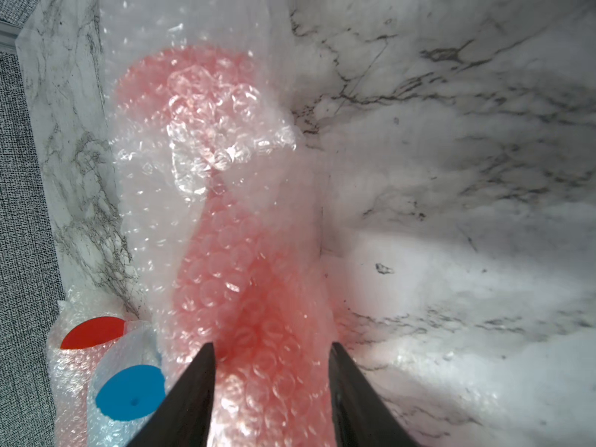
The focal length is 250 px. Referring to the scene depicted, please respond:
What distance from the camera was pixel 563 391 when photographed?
0.11m

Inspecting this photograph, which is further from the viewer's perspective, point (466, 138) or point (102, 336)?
point (102, 336)

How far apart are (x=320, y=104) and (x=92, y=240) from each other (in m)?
0.39

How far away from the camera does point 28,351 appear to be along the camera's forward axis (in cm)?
51.1

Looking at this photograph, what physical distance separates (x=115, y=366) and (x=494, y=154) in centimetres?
36.1

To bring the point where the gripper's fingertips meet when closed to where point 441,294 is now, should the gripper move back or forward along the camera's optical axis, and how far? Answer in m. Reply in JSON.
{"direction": "forward", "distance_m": 0.026}

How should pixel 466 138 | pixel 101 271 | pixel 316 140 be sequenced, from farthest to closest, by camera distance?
pixel 101 271
pixel 316 140
pixel 466 138

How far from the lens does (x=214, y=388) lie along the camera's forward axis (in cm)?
9.0

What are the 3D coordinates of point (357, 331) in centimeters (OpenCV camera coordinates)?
(3.3, 5.7, 14.7)

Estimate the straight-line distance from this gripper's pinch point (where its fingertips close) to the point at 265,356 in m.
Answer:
0.005

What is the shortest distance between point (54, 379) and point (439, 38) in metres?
0.43

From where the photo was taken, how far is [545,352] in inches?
4.25

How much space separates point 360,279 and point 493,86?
0.10m

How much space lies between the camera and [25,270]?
19.41 inches

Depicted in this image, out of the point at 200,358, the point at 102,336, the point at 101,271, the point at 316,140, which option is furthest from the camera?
the point at 101,271

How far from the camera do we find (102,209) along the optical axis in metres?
0.30

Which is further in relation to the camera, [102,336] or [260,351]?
[102,336]

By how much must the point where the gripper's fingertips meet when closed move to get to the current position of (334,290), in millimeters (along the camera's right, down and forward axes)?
(29, -12, 54)

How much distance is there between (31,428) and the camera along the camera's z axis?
534 millimetres

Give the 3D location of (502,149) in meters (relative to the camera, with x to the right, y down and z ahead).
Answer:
(0.077, -0.026, 0.103)

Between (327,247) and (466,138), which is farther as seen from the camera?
(327,247)

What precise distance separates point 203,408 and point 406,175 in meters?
0.12

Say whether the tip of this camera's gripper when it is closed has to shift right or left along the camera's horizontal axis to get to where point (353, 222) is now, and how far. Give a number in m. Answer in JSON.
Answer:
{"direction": "right", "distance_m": 0.037}

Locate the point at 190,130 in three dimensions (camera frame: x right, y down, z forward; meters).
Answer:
(-0.050, -0.040, 0.109)

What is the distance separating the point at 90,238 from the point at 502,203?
1.498 ft

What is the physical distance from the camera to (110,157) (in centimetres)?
27.0

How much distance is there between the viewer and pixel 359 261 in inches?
5.47
